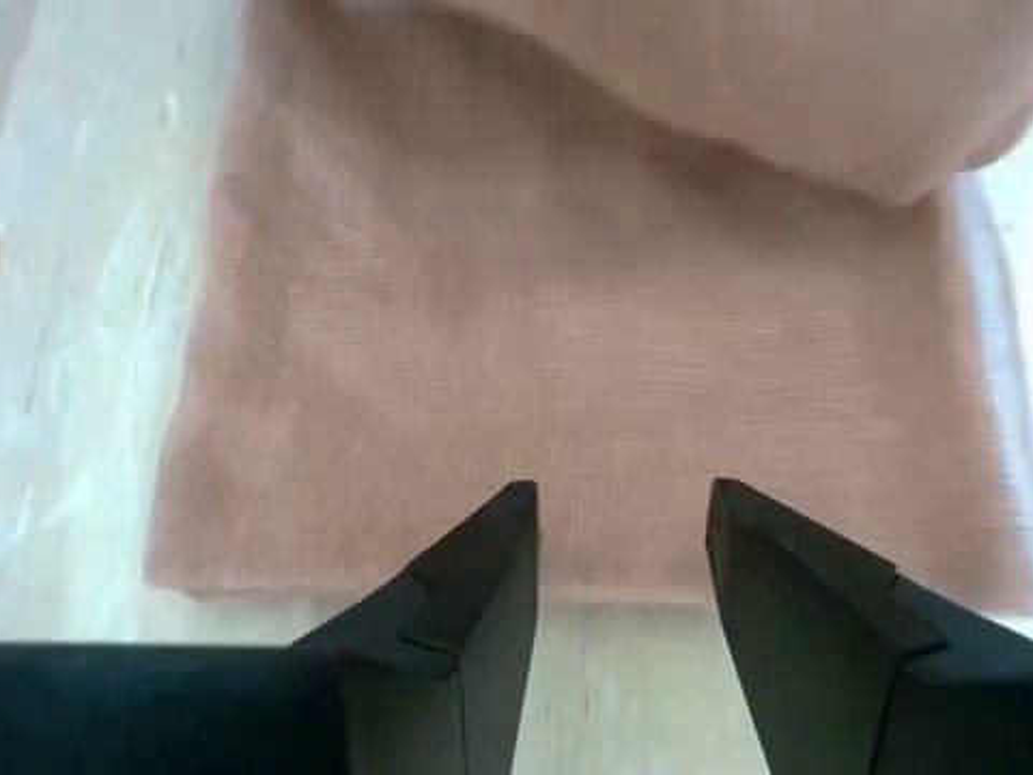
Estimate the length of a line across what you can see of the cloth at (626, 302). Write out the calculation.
Physical size ≈ 18.5 cm
Edges: (203, 293), (975, 311)
Apparent size = √((975 - 203)² + (311 - 293)²) = 772 px
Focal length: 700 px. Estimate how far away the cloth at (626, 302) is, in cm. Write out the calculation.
Distance = focal length × physical size / apparent size = 700 × 18.5 / 772 = 16.8 cm
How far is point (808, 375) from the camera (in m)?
0.162
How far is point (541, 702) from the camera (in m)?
0.140
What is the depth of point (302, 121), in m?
0.175
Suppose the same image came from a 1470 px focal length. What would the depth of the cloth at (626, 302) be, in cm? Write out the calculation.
Distance = focal length × physical size / apparent size = 1470 × 18.5 / 772 = 35.2 cm
